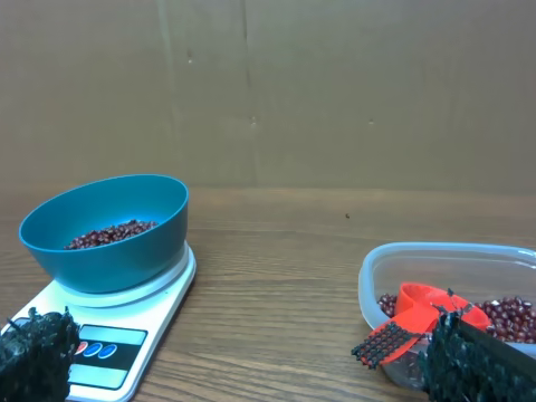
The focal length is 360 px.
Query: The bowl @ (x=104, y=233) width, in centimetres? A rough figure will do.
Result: 14 centimetres
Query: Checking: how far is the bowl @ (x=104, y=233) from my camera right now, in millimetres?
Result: 423 millimetres
